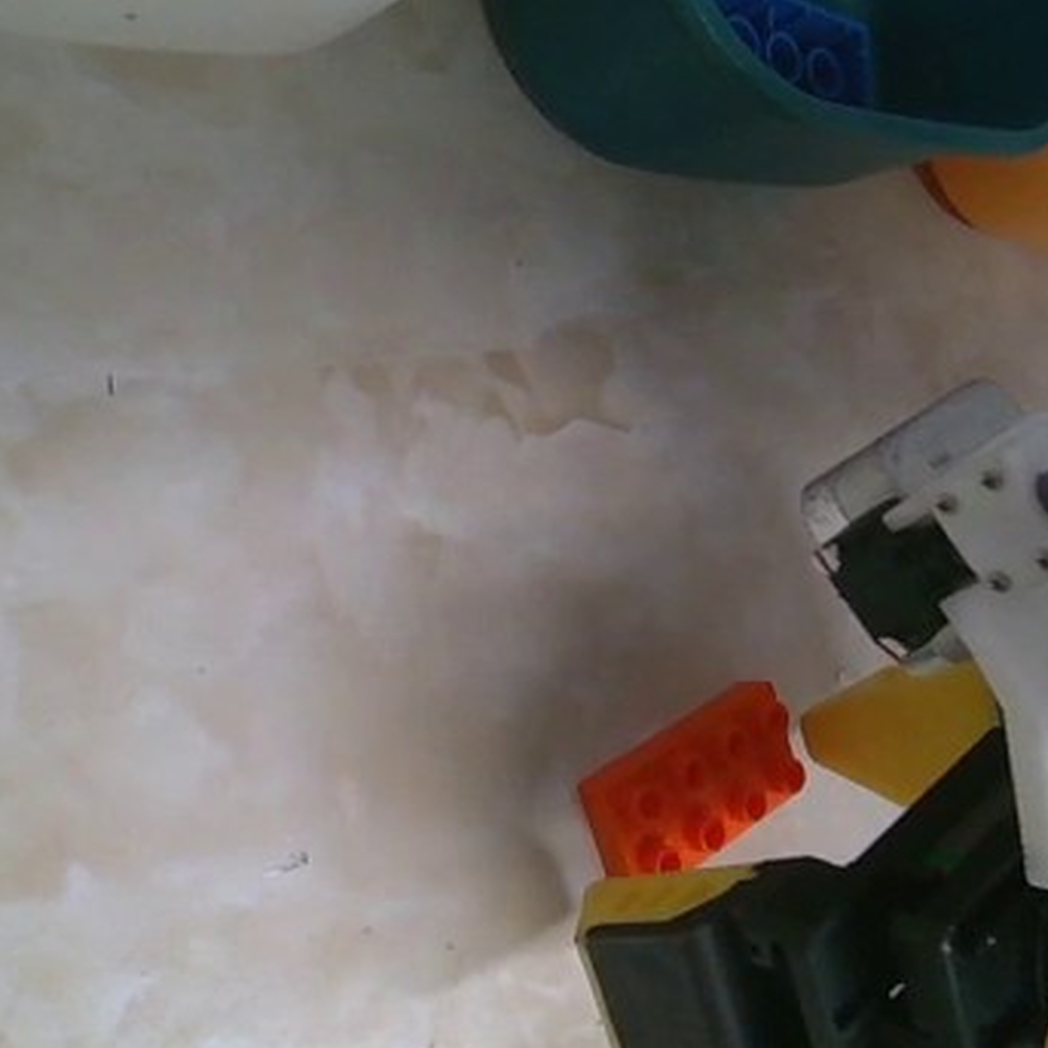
### I'm wondering whether the orange curved brick at <664, 805> is less wide than 0.6in.
nope

